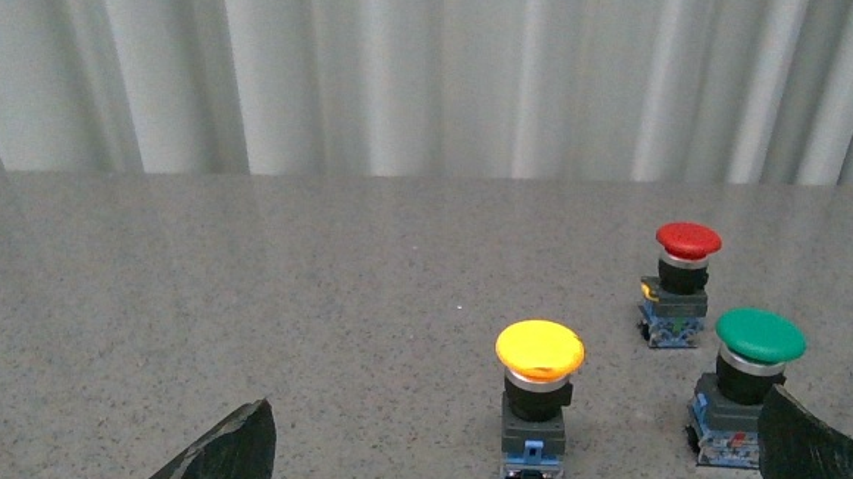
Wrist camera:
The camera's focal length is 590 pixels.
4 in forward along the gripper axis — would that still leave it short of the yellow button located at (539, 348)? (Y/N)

Y.

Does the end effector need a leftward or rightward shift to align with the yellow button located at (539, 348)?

Right.

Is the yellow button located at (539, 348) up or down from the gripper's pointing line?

Down.

